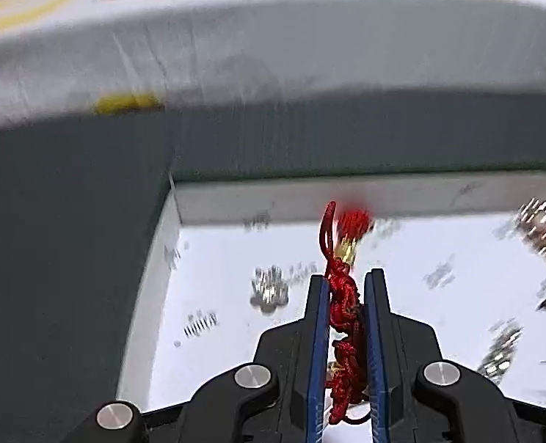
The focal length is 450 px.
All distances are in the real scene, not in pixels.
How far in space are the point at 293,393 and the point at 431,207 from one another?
0.198 meters

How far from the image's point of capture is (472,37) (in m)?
0.401

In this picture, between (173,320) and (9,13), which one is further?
(9,13)

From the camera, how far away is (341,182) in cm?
24.6

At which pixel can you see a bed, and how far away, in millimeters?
[268,9], 403 millimeters

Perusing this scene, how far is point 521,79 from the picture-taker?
0.417 metres

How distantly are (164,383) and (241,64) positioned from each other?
324 mm

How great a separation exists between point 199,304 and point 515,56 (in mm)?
408

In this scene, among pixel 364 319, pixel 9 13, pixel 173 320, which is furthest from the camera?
pixel 9 13

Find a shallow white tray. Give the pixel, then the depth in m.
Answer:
(188,243), 0.256 m

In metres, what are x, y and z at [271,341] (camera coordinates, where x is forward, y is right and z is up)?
(0.098, -0.001, -0.027)

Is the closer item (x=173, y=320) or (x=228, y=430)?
(x=228, y=430)

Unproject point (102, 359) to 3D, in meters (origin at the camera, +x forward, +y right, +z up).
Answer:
(0.209, -0.088, -0.070)

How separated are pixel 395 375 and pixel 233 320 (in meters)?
0.144

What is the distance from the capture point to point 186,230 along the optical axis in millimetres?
263

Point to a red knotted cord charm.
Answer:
(342, 324)

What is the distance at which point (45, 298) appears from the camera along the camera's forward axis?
0.240 meters

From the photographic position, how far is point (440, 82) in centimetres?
42.3

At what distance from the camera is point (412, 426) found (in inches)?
2.72

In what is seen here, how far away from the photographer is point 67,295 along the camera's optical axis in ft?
0.795
